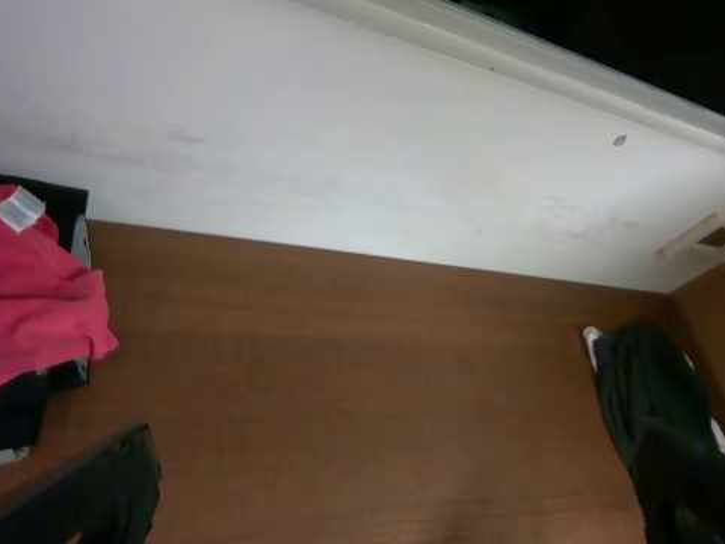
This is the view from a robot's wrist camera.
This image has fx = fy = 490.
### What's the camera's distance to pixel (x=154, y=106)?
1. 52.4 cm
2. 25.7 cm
1

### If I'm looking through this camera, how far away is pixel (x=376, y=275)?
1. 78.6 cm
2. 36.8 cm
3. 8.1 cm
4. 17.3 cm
1

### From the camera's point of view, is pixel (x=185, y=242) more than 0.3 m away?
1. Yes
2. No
1

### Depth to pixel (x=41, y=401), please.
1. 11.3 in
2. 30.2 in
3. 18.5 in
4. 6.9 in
3

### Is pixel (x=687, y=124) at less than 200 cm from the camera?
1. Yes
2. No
1

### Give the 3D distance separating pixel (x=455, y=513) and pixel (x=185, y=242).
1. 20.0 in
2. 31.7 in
1

